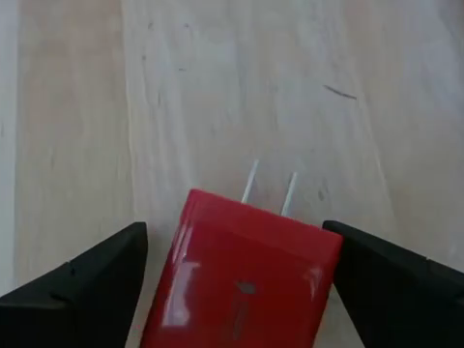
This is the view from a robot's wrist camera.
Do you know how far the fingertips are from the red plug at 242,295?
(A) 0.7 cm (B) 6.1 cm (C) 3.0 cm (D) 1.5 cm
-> C
